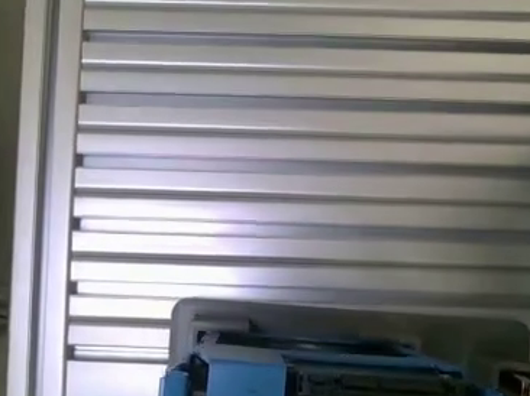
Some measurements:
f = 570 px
Based on this photo, what's the distance between the disk at 330,383 and pixel 256,353 in metres? Digits only. Answer: 0.03
How much distance separates the camera from the disk at 330,383 in metres? Digits only. Answer: 0.19
pixel 256,353 further from lens than pixel 128,350
Write 1 for yes and 0 for no. Answer: 0
what depth is pixel 227,307 at
[metres] Digits only. Answer: 0.34
Measure how far pixel 464,233 and pixel 393,23 are from each other. [metres] Digits only. Answer: 0.14
Let me check the distance from pixel 72,279 to pixel 391,394. [metres] Digits only. Answer: 0.23
